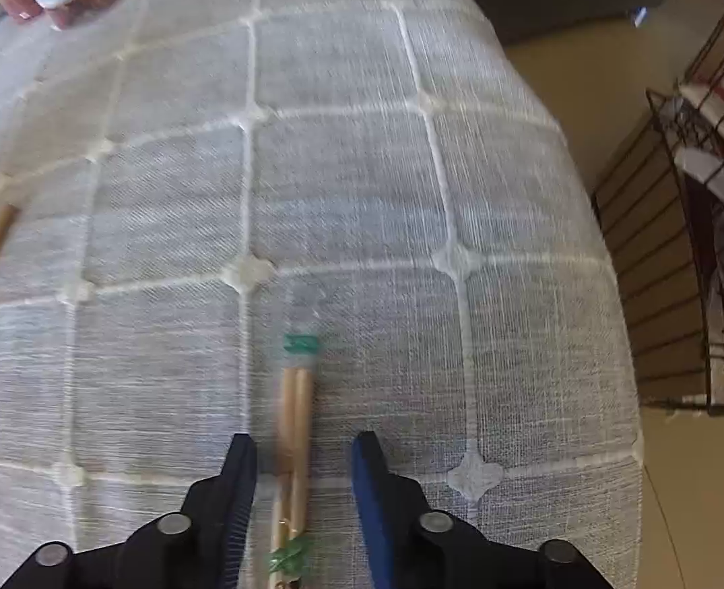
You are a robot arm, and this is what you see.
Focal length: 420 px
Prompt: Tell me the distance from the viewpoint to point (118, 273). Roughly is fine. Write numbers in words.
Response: fourteen centimetres

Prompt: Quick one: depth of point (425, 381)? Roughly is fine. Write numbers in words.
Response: thirteen centimetres

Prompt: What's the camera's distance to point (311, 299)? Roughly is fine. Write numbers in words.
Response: thirteen centimetres

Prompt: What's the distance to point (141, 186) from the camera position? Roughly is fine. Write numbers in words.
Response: fifteen centimetres

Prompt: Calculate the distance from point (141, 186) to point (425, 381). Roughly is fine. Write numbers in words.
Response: thirteen centimetres

